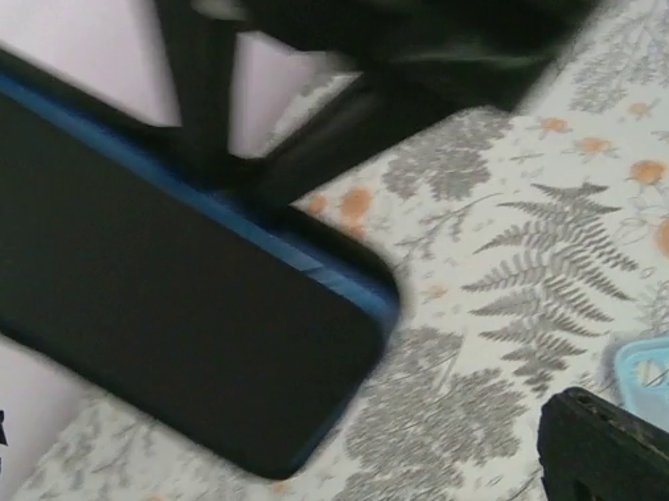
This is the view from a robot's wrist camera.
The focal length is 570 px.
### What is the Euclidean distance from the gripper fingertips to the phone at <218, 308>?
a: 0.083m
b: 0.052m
b

